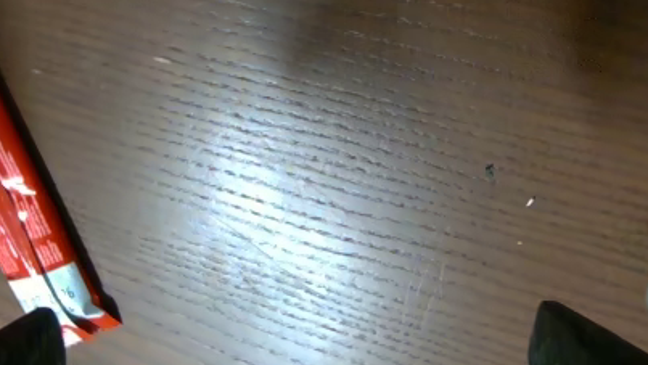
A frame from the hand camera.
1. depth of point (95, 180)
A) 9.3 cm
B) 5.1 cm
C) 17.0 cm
C
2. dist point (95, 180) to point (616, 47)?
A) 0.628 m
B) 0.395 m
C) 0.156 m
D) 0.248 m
C
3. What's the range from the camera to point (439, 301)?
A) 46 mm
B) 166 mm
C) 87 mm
B
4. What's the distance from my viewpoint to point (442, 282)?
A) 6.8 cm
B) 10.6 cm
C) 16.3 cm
C
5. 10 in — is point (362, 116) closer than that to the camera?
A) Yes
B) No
A
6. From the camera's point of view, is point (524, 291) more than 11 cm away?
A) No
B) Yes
B
